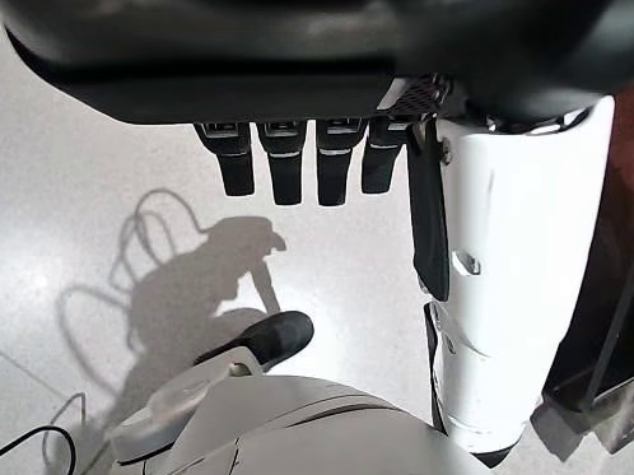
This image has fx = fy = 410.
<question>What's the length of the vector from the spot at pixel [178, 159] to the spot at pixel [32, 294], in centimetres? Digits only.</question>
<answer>27.3</answer>
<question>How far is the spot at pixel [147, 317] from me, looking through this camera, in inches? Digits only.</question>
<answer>22.8</answer>
